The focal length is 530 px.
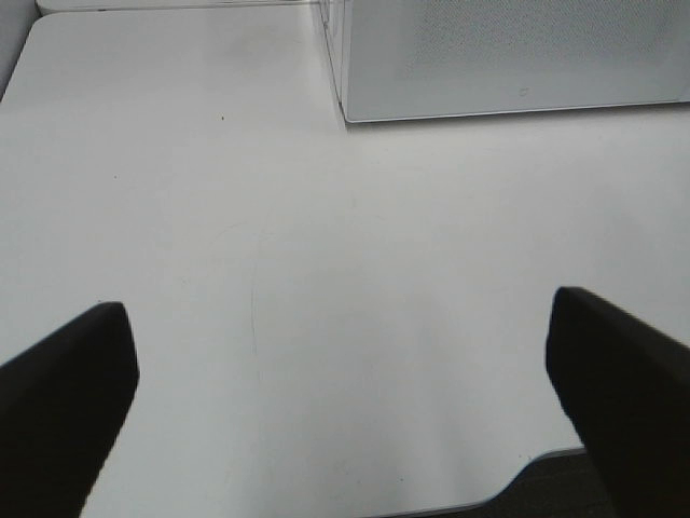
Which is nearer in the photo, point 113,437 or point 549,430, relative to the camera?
point 113,437

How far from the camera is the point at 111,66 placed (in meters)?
0.609

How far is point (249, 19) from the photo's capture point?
26.86 inches

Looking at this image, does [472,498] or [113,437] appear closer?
[113,437]

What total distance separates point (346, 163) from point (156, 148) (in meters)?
0.185

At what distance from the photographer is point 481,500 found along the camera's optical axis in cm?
32.2

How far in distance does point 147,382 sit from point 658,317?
0.375 metres

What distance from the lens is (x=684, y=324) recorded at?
402mm

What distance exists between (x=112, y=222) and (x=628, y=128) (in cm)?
50.7

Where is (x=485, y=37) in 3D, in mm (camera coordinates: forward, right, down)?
(474, 126, -175)

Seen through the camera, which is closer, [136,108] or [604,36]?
[604,36]

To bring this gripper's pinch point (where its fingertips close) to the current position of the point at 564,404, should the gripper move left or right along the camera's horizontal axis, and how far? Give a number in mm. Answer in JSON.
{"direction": "right", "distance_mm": 49}

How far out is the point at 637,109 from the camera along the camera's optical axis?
0.572 m

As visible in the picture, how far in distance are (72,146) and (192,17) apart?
0.261m

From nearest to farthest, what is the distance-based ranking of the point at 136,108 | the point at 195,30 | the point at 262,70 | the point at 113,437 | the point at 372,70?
1. the point at 113,437
2. the point at 372,70
3. the point at 136,108
4. the point at 262,70
5. the point at 195,30

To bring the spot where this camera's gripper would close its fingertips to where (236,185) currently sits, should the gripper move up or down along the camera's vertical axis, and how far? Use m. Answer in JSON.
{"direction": "up", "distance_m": 0.078}

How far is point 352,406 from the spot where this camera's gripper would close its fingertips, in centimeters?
24.9

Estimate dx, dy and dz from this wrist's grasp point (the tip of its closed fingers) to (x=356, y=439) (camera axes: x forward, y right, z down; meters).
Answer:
(0.222, 0.008, 0.099)

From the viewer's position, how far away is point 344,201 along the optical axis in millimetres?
479

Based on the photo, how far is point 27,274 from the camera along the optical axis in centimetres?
42.1

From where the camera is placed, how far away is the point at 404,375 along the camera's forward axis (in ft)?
1.219

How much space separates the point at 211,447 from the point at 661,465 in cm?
30.0

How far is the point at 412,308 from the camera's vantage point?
0.407 metres

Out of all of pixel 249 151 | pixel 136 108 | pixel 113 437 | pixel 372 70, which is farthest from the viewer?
pixel 136 108

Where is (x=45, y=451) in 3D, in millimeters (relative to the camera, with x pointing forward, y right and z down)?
(87, -48, 35)

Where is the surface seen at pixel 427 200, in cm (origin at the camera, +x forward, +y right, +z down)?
(48.1, 7.6, -3.2)

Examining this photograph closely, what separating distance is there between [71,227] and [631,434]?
0.457 metres
